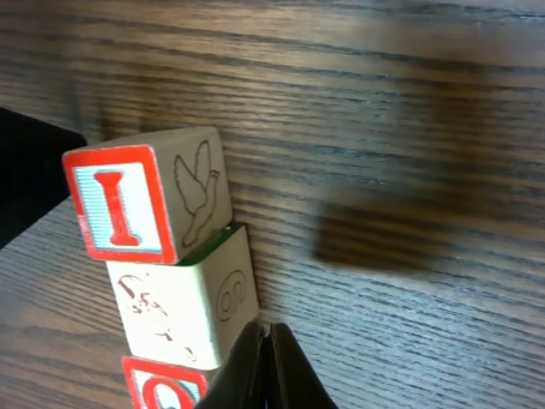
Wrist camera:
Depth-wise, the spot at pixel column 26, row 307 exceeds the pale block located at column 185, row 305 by eighty millimetres.
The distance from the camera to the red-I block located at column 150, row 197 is ninety millimetres.
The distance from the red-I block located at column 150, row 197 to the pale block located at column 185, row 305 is twenty-nine millimetres.
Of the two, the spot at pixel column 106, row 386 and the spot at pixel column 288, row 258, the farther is the spot at pixel column 106, row 386.
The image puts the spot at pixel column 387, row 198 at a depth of one hundred one millimetres.
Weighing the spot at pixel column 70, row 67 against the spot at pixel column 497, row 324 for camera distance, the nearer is the spot at pixel column 497, row 324.
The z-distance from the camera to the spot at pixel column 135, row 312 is one hundred five millimetres.
